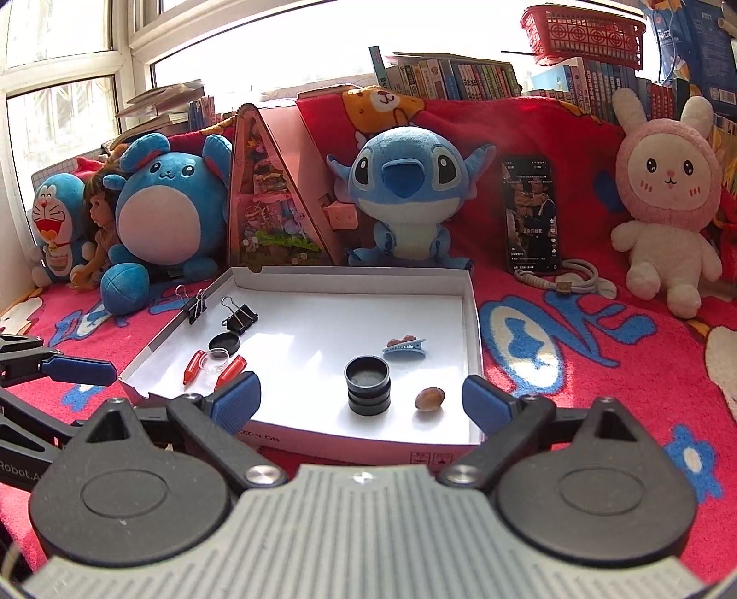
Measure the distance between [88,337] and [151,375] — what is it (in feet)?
0.656

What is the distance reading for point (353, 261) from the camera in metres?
0.423

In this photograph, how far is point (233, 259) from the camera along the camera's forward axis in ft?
1.617

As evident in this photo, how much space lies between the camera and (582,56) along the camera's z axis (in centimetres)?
35.0

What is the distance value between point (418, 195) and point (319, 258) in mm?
159

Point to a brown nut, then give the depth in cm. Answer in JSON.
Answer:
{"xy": [429, 398], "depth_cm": 24.3}

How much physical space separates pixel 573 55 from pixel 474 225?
0.331m

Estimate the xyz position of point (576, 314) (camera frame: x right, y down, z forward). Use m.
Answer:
(0.234, 0.023, 0.327)

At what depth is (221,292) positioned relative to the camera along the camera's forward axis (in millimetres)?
409

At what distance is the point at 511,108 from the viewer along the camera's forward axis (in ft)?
1.325

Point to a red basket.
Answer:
(580,32)

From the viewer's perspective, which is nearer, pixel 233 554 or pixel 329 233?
pixel 233 554

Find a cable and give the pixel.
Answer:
(566, 286)

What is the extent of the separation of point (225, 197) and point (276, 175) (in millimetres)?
103

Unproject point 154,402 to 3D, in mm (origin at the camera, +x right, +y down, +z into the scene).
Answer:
(-175, 91, 237)

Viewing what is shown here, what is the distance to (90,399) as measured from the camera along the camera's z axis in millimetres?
265

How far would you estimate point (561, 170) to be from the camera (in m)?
0.406

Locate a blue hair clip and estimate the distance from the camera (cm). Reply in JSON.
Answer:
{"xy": [406, 346], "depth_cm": 30.1}

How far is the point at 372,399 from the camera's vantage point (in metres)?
0.244

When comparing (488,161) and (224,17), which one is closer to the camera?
(488,161)
